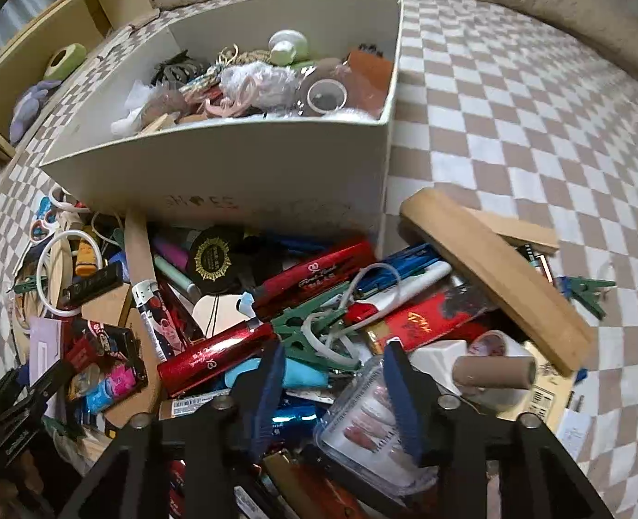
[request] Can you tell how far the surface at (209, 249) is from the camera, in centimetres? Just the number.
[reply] 19.1
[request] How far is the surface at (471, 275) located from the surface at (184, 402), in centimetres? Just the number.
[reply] 19.2
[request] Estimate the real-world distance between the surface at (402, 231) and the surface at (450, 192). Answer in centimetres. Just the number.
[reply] 5.7
